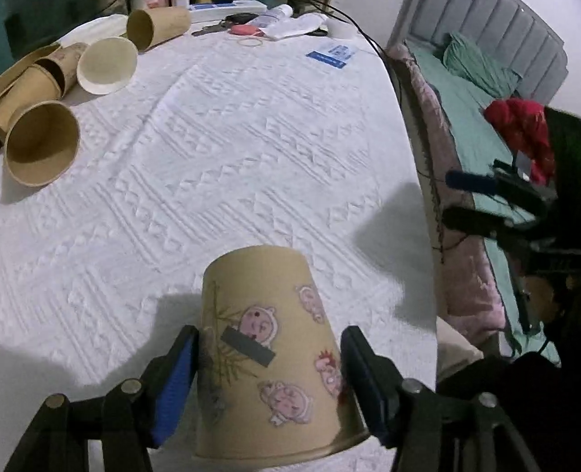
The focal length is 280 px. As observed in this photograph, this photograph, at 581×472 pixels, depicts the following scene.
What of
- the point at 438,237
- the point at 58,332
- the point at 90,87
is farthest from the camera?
the point at 438,237

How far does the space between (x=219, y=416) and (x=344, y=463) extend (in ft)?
0.329

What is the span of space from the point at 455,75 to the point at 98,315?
2.053 m

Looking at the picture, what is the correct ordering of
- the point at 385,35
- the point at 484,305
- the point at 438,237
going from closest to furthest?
the point at 484,305 → the point at 438,237 → the point at 385,35

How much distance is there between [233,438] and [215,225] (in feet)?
0.448

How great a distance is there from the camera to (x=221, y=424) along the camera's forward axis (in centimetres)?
7.0

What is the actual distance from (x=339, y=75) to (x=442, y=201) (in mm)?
711

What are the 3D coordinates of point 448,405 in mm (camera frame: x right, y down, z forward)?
(49, 49, 62)

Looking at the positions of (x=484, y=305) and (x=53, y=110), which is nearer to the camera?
(x=53, y=110)

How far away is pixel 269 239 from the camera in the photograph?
181 mm

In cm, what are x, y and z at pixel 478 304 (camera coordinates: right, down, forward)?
(44.0, 14.6, 52.1)

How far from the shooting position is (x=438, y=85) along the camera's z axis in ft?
3.657

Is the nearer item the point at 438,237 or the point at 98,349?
the point at 98,349

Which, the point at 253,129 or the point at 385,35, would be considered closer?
the point at 253,129

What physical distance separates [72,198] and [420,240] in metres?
0.280

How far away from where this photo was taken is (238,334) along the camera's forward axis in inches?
3.52

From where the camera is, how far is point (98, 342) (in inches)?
4.93

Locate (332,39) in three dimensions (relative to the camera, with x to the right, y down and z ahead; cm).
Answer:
(8.2, -35.6, 40.6)

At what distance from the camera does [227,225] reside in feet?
0.594

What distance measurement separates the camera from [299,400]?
7.3 cm

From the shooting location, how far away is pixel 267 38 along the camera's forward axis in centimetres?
35.7

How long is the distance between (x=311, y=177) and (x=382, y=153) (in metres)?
0.088

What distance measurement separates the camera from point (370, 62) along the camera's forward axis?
378mm
